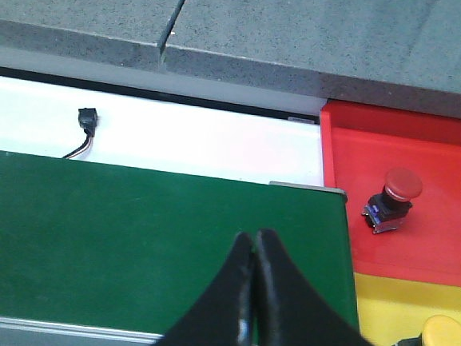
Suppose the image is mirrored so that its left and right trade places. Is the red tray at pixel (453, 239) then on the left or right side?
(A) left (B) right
(A) left
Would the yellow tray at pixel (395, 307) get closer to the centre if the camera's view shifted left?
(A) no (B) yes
(A) no
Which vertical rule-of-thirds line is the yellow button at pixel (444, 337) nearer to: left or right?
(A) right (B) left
(A) right
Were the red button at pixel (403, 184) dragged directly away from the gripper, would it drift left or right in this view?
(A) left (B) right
(B) right
